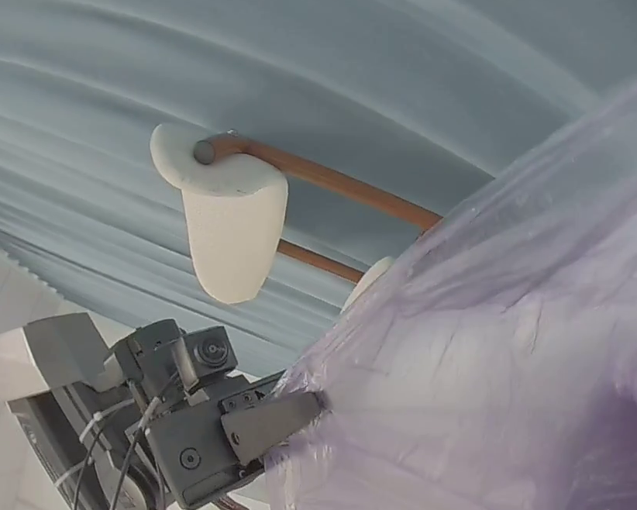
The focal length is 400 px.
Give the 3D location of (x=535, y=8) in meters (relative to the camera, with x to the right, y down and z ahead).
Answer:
(0.201, -0.272, 0.364)

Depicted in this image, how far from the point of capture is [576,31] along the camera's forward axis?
0.36 m

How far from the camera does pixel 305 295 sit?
1293mm

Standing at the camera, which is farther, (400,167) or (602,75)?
(400,167)

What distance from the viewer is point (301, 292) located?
1.28 metres

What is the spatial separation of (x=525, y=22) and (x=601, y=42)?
87mm

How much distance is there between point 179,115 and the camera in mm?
754

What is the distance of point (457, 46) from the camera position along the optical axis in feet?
1.64

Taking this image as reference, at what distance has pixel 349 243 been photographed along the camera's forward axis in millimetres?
866

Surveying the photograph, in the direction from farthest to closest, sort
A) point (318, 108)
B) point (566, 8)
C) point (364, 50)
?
point (318, 108)
point (364, 50)
point (566, 8)

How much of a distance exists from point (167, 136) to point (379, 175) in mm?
356

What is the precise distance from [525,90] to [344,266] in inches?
19.35

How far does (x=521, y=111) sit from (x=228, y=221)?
0.50 m

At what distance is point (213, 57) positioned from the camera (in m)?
0.67

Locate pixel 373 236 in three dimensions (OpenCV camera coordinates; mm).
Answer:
(112, -39, 851)

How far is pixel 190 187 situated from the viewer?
1.556 ft

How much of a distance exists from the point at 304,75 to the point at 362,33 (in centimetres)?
9.1

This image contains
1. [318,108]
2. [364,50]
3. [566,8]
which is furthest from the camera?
[318,108]

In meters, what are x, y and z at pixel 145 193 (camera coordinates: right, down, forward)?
(-0.446, -0.168, 1.071)

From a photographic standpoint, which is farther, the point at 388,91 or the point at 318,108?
the point at 318,108

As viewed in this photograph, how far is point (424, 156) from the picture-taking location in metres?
0.68

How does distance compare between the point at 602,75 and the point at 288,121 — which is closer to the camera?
the point at 602,75

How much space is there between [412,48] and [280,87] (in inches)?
9.58
